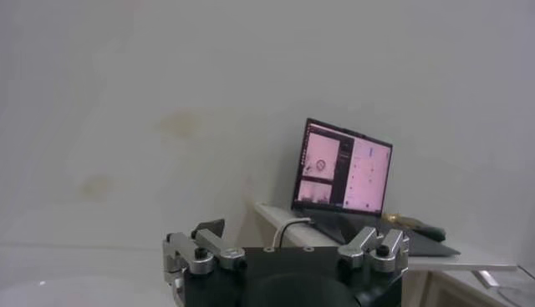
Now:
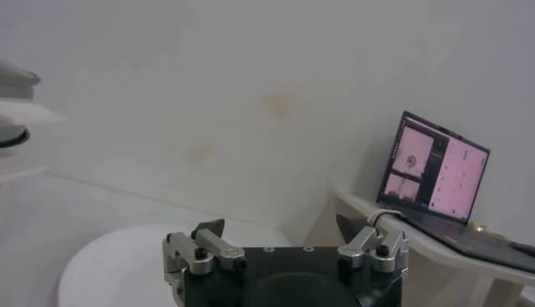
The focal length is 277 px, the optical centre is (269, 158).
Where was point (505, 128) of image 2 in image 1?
[404, 123]
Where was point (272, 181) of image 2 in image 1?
[184, 203]
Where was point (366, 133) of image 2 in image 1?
[277, 143]
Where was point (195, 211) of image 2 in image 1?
[97, 249]
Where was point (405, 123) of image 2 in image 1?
[310, 129]
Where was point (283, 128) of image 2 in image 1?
[189, 148]
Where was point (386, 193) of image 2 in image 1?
[299, 199]
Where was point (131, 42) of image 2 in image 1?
out of view
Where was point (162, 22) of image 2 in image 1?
[27, 47]
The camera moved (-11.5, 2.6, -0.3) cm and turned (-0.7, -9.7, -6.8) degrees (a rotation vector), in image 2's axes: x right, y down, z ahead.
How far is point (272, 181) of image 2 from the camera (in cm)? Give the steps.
Match in image 1: (184, 203)
Lens distortion: small
With the camera's turn undone = (184, 203) rotated by (0.7, 9.7, 6.8) degrees = (229, 191)
Parallax in x = 229 − 272 = -43 px
Pixels from centre = 229 − 269 = -40 px
Depth = (focal length × move right − pixels from centre × move ahead) / parallax = (277 × (-11.5) − (-40) × (-0.3)) / (-43) = (-3185.5 − 12) / (-43) = -3197.5 / (-43) = 74.4 cm
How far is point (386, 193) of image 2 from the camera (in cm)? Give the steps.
Match in image 1: (299, 199)
Lens distortion: small
With the camera's turn undone = (299, 199) rotated by (0.7, 9.7, 6.8) degrees = (342, 203)
Parallax in x = 342 − 386 = -44 px
Pixels from centre = 342 − 269 = 73 px
Depth = (focal length × move right − pixels from centre × move ahead) / parallax = (277 × (-11.5) − 73 × (-0.3)) / (-44) = (-3185.5 − (-21.9)) / (-44) = -3163.6 / (-44) = 71.9 cm
